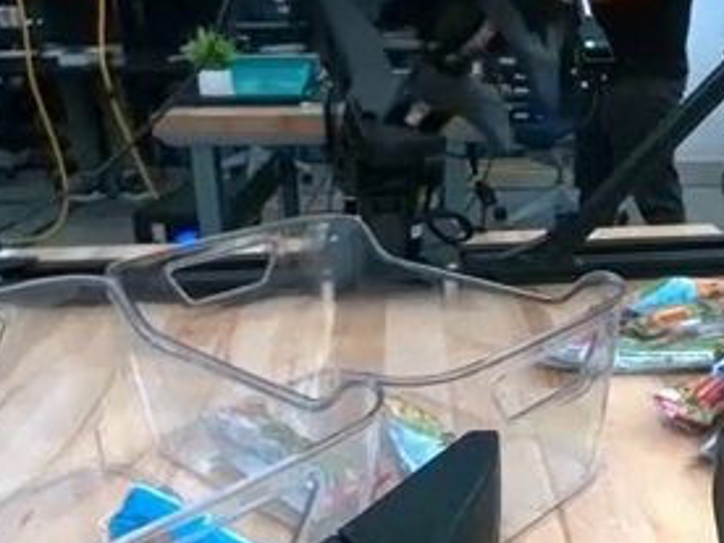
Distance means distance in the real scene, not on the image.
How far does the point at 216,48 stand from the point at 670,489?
2.033 metres

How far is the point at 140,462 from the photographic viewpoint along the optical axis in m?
0.503

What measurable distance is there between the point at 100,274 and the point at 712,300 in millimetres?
539

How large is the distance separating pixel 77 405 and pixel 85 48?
3.669 metres

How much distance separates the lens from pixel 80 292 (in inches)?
30.81

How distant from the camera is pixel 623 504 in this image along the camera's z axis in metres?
0.406

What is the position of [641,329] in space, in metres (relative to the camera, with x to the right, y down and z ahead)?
(0.206, 0.042, 0.602)

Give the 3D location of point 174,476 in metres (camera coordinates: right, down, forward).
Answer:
(-0.098, 0.111, 0.483)

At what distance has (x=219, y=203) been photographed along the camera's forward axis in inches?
85.49

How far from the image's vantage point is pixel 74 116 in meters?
4.166

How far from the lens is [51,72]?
13.440 ft

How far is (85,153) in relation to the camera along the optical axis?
13.935 feet

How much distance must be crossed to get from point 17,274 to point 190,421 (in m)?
0.361

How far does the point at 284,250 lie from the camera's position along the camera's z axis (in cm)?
77.2

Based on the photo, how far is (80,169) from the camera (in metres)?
4.309

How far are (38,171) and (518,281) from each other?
168.56 inches

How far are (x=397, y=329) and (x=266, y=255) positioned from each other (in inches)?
6.74

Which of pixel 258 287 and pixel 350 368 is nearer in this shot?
pixel 350 368

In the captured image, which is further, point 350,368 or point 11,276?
point 11,276

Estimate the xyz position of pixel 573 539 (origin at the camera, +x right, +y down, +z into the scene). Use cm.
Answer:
(9.9, 12.6, 38.4)
